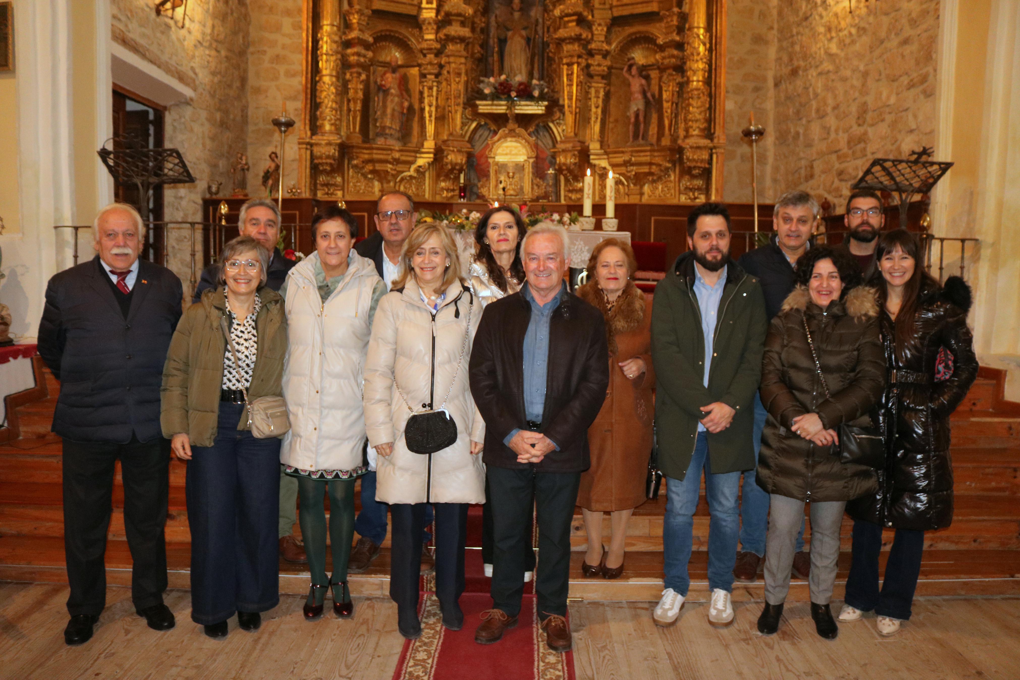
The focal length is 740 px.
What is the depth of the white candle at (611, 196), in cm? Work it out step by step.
Edge pixels: (610, 170), (610, 218)
Actual span ≈ 40.9 cm
Span in the image = 218 - 170 = 48 px
Depth = focal length · actual span / span in the image = 740 · 40.9 / 48 = 630.5 cm
